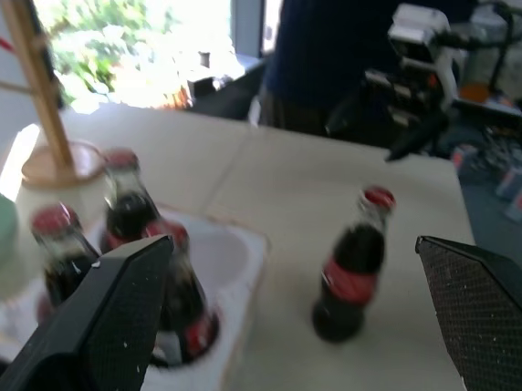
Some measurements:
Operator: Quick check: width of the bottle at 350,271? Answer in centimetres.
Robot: About 4.5cm
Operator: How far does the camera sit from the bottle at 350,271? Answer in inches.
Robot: About 12.6in
